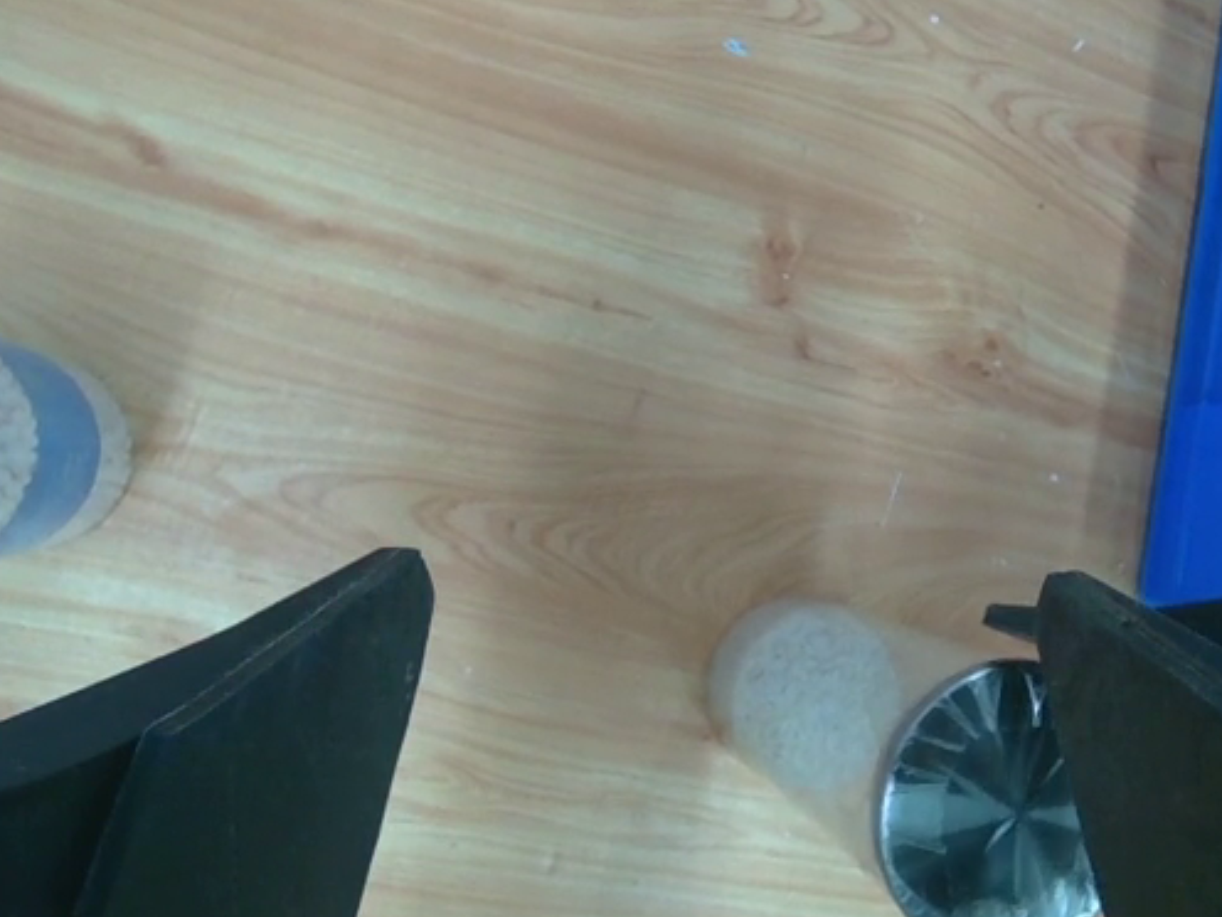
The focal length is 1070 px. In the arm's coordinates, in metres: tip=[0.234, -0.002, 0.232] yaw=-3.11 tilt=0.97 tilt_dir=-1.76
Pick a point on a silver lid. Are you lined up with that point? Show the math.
Silver lid: at (984, 861)
Where the gripper would land, going straight down: (540, 531)
Offset right in the picture ~ 0.084 m
Offset up in the picture ~ -0.069 m
Picture right, in the arm's axes = (cos(yaw), sin(yaw)) = (cos(-3.11), sin(-3.11)) = (-1.000, -0.032)
Picture up, in the arm's axes = (-sin(yaw), cos(yaw)) = (0.032, -1.000)
Move = offset right * picture right + offset up * picture up = 0.084 * (-1.000, -0.032) + (-0.069) * (0.032, -1.000) = (-0.086, 0.066) m
New position = tip + move = (0.234, -0.002) + (-0.086, 0.066) = (0.148, 0.064) m
Distance to move = sqrt((-0.086)**2 + 0.066**2) = 0.108 m
Lined up (within 0.02 m)? 0.108 >= 0.02, so no
